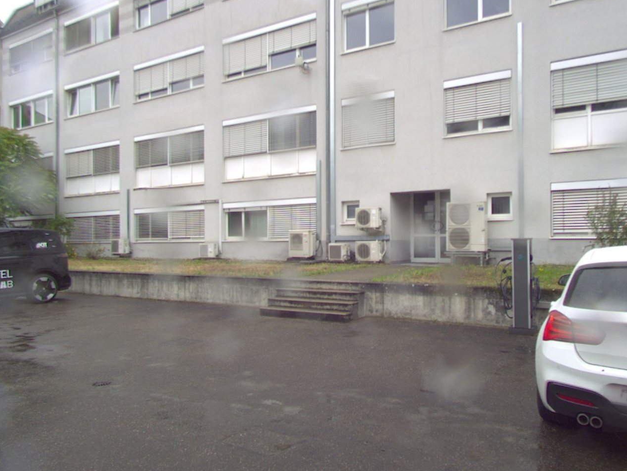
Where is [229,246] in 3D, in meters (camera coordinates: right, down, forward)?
(-3.15, 0.42, 18.82)

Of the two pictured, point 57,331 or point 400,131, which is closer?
point 57,331

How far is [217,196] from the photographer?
1922 centimetres

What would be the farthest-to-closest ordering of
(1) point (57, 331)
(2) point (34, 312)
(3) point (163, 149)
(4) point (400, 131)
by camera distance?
(3) point (163, 149) → (4) point (400, 131) → (2) point (34, 312) → (1) point (57, 331)

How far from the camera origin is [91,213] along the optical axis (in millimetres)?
23647

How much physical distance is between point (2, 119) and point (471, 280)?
28471 mm

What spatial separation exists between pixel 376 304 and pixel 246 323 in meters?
3.24

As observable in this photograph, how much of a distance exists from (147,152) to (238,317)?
1420cm

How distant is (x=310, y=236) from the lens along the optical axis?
1635cm

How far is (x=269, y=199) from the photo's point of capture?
58.3ft

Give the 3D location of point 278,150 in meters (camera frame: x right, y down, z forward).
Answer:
(-1.23, -2.93, 17.76)

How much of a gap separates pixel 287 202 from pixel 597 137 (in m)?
9.64

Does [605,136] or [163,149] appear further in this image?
[163,149]

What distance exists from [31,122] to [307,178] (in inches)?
810

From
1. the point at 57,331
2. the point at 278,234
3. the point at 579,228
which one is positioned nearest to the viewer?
the point at 57,331

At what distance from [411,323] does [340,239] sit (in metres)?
7.41

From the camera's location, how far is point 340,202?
16.2 metres

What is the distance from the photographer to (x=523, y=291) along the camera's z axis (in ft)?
24.9

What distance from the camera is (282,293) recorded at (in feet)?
33.9

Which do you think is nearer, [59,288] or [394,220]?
[59,288]

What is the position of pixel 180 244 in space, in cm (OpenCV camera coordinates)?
(-540, 36, 2027)

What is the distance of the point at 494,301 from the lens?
27.0ft

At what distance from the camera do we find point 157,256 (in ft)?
68.9
